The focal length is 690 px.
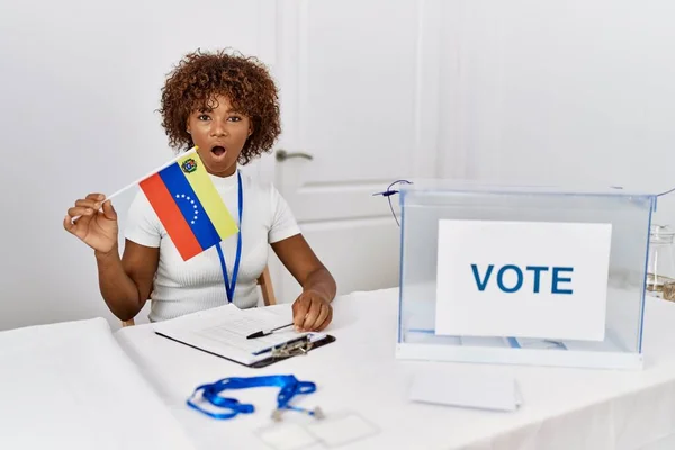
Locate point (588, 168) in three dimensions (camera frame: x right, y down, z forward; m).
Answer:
(0.90, -0.20, 2.50)

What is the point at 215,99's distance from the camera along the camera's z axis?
5.06 feet

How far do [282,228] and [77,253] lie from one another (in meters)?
0.90

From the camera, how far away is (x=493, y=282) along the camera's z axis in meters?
1.09

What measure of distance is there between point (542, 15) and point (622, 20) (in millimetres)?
361

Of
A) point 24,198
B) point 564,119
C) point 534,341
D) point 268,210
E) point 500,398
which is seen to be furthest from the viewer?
point 564,119

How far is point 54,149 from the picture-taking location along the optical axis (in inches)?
86.2

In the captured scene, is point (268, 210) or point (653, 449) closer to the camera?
point (653, 449)

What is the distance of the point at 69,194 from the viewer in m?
2.23

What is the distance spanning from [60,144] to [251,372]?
1.46m

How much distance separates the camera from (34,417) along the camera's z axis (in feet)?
2.77

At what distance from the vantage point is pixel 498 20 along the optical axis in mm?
2850

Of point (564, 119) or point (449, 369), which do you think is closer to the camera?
point (449, 369)

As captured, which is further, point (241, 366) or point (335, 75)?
point (335, 75)

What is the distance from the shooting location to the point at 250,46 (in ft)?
8.31

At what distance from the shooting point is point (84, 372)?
978mm

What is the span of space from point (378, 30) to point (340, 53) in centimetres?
23

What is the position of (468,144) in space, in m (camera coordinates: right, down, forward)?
(0.57, -0.35, 3.05)

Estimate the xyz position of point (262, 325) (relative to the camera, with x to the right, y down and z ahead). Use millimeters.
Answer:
(-135, 182, 1258)

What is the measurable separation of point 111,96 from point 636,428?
73.3 inches

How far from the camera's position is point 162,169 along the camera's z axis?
48.4 inches

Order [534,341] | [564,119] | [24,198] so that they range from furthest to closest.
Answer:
1. [564,119]
2. [24,198]
3. [534,341]

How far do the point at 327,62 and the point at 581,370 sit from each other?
6.39 ft
